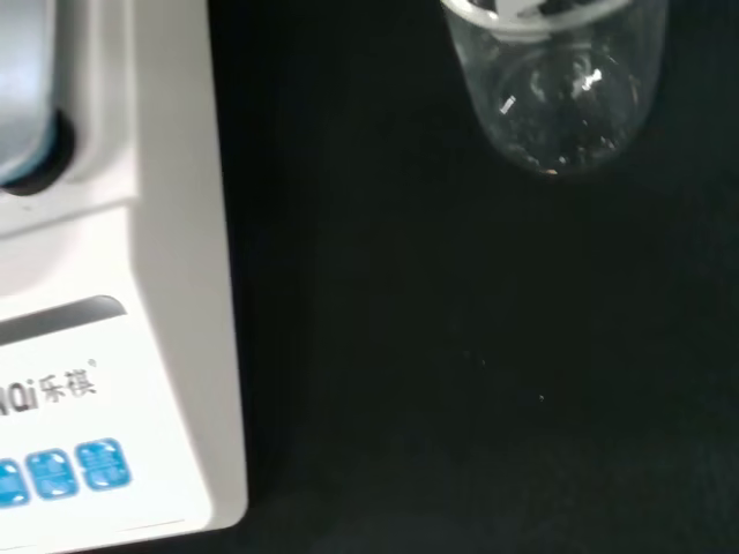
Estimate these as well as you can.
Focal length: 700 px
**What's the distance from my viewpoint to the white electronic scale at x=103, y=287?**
18 cm.

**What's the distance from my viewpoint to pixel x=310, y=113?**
24 cm.

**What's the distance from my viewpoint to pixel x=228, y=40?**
26 cm.

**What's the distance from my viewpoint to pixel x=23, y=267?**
18 cm.

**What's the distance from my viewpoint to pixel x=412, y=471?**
20 cm.

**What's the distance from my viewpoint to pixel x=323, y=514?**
20 cm.

